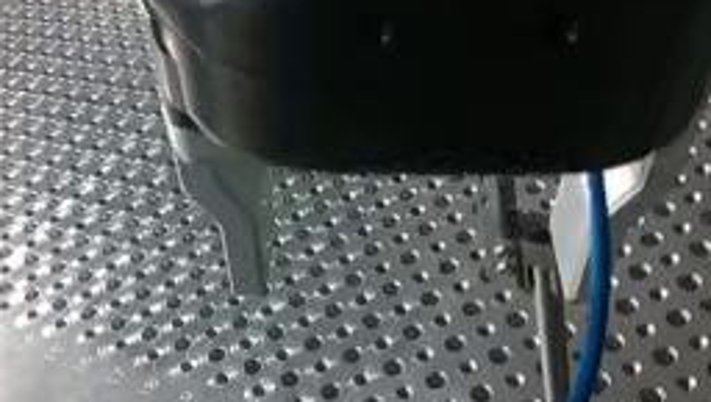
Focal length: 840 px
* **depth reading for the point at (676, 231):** 37.2 centimeters
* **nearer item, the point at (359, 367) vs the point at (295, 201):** The point at (359, 367)
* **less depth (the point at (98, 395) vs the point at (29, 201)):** The point at (98, 395)
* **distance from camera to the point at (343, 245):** 41.2 centimeters
